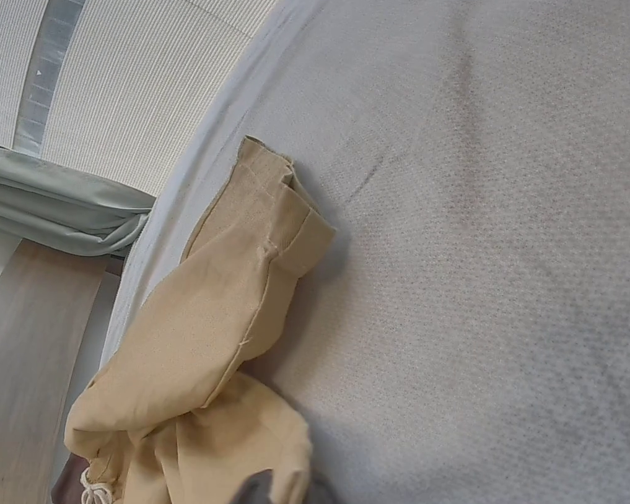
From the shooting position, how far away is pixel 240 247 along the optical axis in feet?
0.536

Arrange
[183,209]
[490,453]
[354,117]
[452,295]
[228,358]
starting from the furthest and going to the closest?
1. [183,209]
2. [354,117]
3. [228,358]
4. [452,295]
5. [490,453]

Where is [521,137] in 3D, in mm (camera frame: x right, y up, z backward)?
(59, 34, -83)

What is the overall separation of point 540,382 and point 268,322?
0.284 ft

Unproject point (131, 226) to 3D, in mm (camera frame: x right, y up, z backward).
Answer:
(-733, 120, -1177)

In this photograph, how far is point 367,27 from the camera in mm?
201

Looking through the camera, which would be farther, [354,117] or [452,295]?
[354,117]

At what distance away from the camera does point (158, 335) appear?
0.178 m

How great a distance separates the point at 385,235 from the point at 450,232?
26 millimetres

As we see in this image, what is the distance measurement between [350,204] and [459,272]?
2.47 inches

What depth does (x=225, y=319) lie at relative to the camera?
0.129m

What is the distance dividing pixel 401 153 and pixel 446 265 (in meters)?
0.054

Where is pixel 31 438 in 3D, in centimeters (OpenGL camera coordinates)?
(-82.1, -51.3, -61.2)

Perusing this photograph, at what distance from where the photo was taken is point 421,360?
0.083 m

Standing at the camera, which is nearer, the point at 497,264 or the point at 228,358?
the point at 497,264

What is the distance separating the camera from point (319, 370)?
0.366ft

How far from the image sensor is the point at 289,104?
260 mm

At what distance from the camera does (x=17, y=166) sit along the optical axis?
2.951 feet

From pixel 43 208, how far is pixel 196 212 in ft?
3.527

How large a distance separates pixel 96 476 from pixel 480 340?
1.402 feet

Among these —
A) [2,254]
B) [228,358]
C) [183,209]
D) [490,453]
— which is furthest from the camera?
[2,254]

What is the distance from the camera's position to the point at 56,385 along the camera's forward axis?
773 mm
